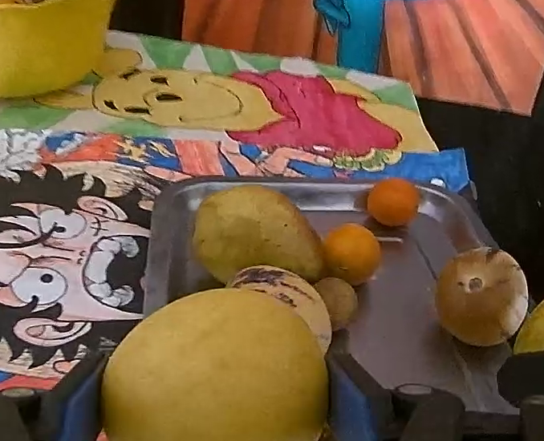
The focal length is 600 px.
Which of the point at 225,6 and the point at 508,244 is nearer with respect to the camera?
the point at 225,6

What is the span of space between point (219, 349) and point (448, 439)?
54 millimetres

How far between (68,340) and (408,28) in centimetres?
76.5

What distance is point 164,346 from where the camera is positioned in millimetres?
123

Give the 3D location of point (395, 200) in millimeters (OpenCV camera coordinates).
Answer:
(78, -13, 371)

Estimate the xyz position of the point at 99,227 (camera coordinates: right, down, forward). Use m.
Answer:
(-0.101, 0.004, 0.342)

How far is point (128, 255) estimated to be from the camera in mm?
325

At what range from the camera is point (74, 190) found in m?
0.375

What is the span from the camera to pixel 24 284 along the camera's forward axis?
28.9 centimetres

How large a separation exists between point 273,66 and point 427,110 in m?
0.407

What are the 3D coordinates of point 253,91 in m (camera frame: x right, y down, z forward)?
(-0.017, -0.127, 0.574)

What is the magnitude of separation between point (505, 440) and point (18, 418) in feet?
0.267

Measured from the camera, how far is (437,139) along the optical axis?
0.975 meters

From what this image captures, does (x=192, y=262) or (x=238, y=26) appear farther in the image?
(x=238, y=26)

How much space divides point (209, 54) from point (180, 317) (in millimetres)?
545

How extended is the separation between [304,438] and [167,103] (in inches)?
17.40

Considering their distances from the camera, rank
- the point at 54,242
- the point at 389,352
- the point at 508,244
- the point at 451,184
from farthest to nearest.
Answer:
the point at 508,244 → the point at 451,184 → the point at 54,242 → the point at 389,352

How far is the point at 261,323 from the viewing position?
128mm

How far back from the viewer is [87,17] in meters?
0.452

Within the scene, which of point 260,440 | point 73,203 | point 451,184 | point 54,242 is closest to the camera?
point 260,440

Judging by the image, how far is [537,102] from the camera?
37.13 inches

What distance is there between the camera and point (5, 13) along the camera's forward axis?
39.7 cm

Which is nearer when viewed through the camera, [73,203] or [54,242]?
[54,242]
